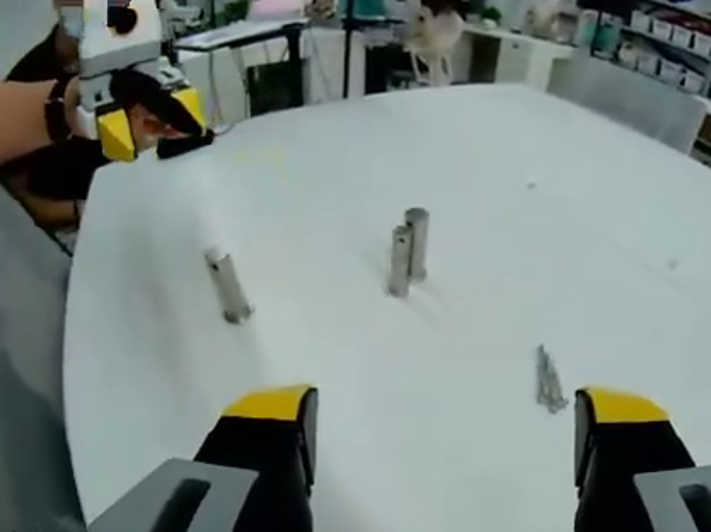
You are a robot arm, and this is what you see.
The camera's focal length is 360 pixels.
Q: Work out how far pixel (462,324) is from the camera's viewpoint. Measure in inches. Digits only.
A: 10.7
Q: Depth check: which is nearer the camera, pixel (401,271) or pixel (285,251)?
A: pixel (401,271)
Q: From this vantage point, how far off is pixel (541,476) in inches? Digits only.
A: 6.9
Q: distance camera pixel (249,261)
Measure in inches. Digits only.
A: 13.4
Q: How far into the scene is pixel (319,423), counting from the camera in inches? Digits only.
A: 8.6
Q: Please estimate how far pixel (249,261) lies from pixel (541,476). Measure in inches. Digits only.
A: 11.7
